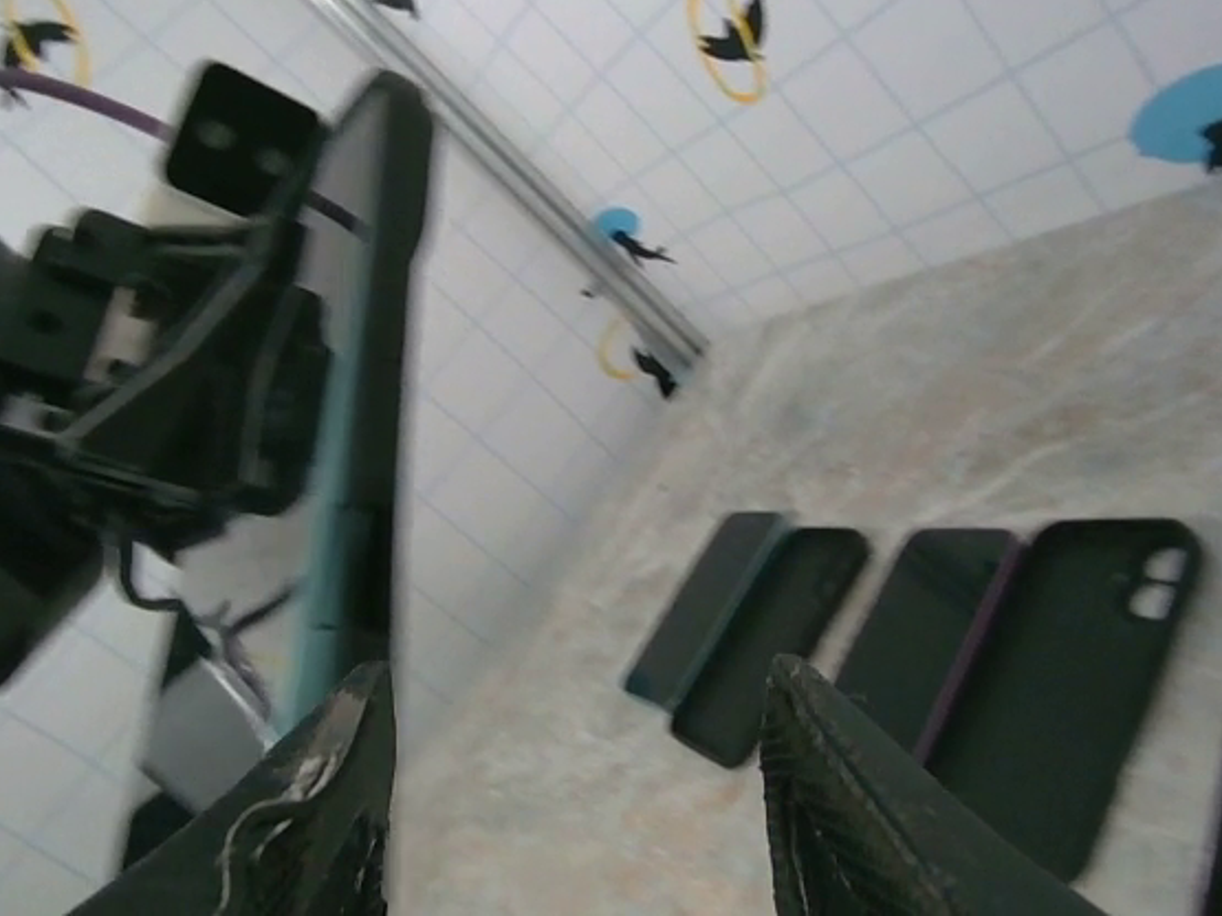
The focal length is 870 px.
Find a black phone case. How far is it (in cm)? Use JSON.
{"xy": [1042, 727], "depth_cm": 32.6}
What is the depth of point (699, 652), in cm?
52.3
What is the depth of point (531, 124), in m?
0.87
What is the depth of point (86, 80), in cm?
77.7
